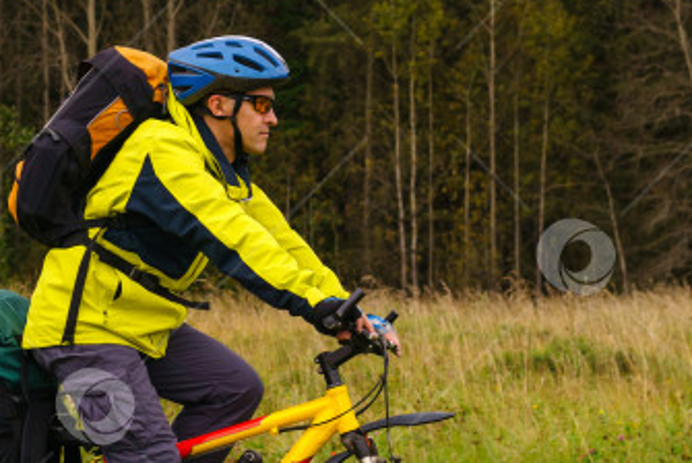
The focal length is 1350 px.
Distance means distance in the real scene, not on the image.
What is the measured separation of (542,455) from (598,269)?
28408 mm

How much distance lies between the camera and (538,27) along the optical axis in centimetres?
3763

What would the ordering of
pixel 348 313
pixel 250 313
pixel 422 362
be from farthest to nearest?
pixel 250 313, pixel 422 362, pixel 348 313

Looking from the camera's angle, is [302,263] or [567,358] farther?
[567,358]

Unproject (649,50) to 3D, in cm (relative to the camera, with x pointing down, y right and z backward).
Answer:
(-465, 778, -3600)

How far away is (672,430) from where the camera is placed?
7.67 m

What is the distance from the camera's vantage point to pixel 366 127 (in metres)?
37.8

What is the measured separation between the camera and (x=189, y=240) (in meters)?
4.13

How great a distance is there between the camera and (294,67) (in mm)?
39453

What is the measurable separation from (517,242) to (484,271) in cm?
207

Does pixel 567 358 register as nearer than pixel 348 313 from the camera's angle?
No

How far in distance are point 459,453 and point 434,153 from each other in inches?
1221

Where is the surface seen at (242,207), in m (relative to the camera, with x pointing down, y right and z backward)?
(-0.07, -0.32, -4.22)

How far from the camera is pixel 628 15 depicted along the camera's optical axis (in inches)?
1480

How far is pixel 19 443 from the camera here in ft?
14.1

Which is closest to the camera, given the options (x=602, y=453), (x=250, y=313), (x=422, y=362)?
(x=602, y=453)

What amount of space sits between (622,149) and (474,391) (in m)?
29.0

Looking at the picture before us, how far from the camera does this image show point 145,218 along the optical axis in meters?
4.14

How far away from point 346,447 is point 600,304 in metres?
9.60

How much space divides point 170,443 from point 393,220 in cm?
3391

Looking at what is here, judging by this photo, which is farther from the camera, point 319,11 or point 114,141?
point 319,11

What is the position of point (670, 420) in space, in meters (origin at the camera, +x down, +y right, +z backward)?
(1.09, 1.85, -7.91)

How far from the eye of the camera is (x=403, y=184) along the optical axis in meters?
38.4
